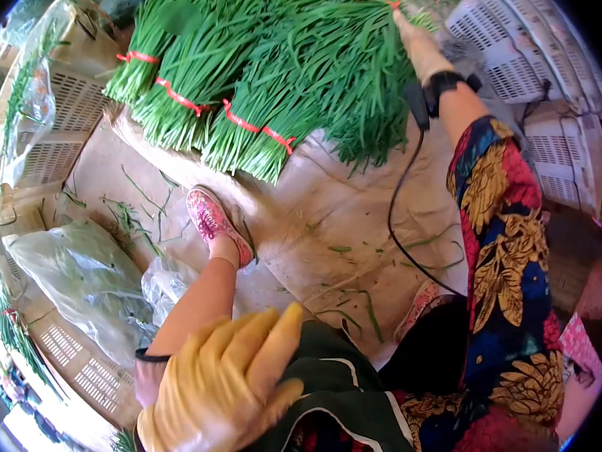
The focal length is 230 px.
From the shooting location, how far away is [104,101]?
17.17 inches

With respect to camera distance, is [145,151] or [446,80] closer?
[446,80]

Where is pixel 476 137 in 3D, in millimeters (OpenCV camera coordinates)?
(173, -86, 166)

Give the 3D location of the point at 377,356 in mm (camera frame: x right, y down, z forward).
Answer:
(280, 461, 701)

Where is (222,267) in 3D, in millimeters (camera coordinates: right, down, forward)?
(-157, 83, 439)

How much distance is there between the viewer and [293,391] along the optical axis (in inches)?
5.66

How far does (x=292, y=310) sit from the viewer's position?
15.7cm

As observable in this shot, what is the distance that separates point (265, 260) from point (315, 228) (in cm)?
15.6

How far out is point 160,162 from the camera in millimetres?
539

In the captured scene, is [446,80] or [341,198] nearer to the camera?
[446,80]

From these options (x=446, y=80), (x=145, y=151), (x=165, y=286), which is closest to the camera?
(x=446, y=80)

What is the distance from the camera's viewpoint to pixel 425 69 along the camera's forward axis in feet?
0.736

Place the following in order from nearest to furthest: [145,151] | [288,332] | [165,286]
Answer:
[288,332] → [165,286] → [145,151]

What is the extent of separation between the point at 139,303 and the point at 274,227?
1.586ft

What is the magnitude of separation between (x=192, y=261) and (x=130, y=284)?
210 mm

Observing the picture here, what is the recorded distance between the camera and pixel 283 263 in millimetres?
576

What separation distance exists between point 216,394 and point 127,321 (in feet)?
2.144

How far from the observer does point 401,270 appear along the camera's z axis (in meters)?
0.632

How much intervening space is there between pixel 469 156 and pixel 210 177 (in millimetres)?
542

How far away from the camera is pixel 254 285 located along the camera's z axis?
0.631 m

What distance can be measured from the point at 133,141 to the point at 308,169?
0.516 m

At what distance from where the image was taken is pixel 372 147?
54.1 cm

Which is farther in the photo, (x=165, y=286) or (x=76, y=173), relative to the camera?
(x=76, y=173)
